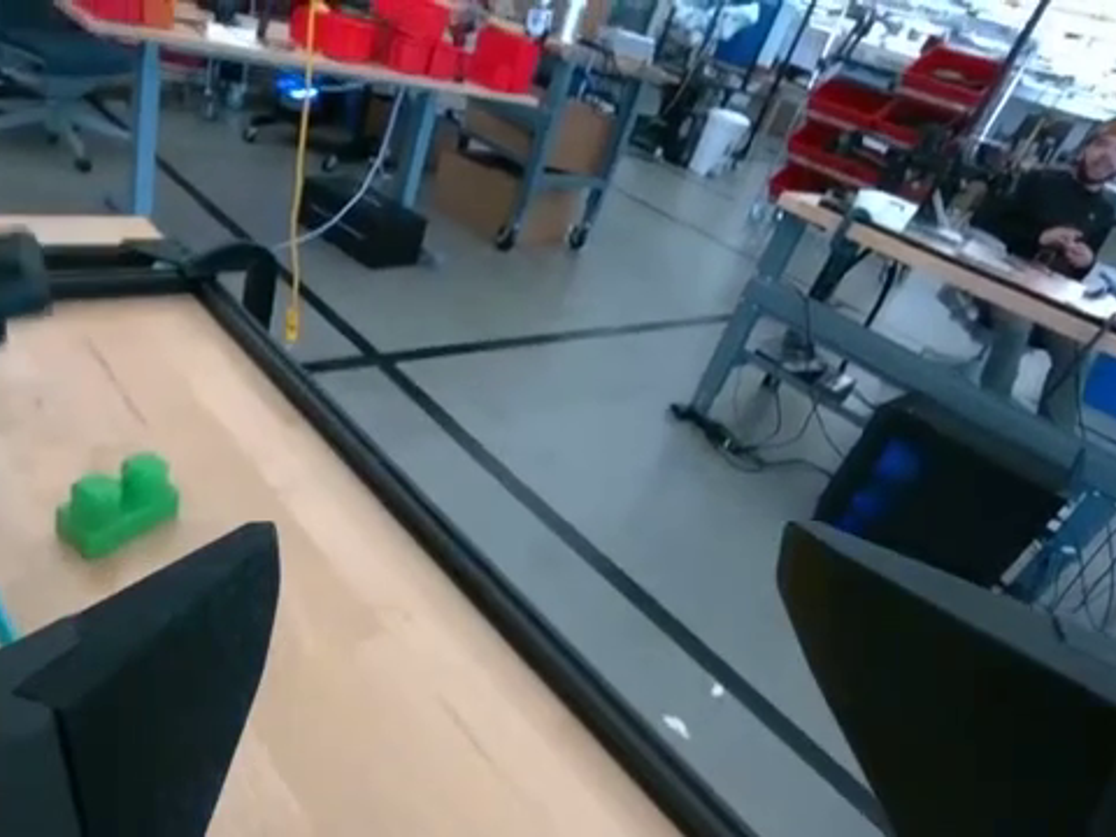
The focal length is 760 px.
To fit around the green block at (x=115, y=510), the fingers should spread 4.2 cm.
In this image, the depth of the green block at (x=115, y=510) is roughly 42.3 cm.
